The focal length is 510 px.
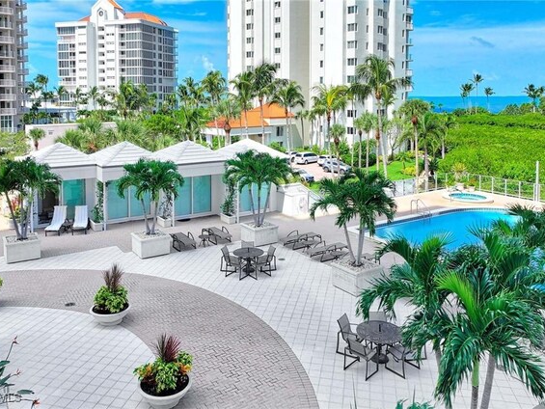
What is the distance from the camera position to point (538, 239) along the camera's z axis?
9.48m

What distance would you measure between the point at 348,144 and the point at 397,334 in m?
48.9

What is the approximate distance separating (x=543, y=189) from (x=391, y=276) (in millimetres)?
25115

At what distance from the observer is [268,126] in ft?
192

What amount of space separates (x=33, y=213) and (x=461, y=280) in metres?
19.6

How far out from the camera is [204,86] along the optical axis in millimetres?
54779

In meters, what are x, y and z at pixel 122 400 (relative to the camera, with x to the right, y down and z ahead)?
(-2.71, 3.53, 9.05)

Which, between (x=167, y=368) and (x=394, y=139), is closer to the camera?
(x=167, y=368)

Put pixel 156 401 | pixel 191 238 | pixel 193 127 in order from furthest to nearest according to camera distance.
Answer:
pixel 193 127
pixel 191 238
pixel 156 401

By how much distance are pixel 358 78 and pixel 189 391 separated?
1250 inches

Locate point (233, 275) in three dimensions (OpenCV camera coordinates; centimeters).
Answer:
(-122, 224, 1596)

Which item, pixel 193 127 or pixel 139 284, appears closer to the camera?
pixel 139 284

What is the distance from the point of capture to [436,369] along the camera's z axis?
10.2m

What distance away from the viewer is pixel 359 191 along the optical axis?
13858mm

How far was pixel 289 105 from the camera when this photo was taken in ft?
170

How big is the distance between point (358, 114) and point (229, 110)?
17479 millimetres

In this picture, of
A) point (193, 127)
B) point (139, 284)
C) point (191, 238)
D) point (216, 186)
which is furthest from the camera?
point (193, 127)

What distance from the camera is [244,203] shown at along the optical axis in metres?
24.1

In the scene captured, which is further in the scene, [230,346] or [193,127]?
[193,127]

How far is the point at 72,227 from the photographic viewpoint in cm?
2087

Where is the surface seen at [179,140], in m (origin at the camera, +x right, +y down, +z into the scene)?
(-8.99, -6.23, 48.94)

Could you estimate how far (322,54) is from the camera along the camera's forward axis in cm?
6287

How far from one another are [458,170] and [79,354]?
29262 mm
